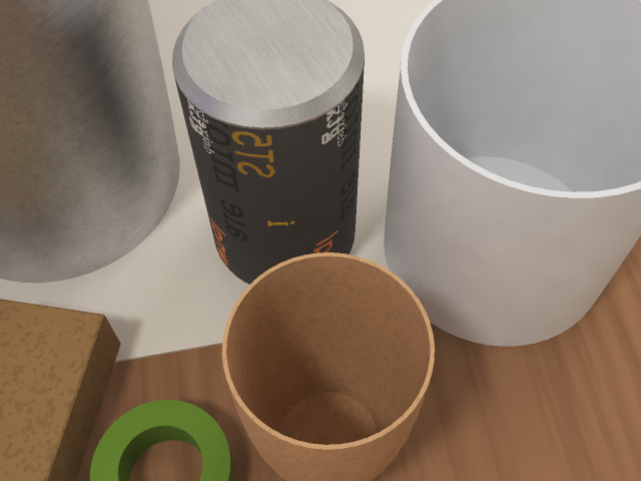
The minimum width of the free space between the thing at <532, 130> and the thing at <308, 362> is 3.7 cm.
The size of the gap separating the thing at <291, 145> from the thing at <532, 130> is 1.3 cm.
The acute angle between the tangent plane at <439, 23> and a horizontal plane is 90 degrees.
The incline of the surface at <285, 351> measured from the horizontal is 82 degrees.
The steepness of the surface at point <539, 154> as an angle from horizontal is 89 degrees.
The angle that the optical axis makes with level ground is 59 degrees.
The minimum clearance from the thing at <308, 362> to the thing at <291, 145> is 3.6 cm.
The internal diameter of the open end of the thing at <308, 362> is 6.1 cm.
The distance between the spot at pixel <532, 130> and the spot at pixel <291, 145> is 15.2 cm.
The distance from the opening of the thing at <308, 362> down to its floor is 9.5 cm.
